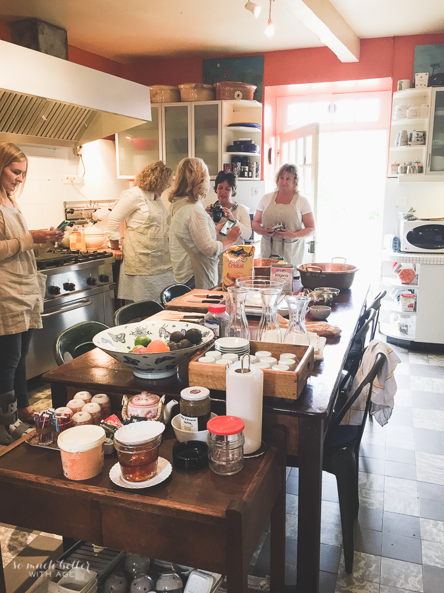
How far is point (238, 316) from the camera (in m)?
1.752
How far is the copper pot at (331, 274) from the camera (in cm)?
294.1
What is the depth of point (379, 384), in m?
1.965
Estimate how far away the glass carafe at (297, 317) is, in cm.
171.8
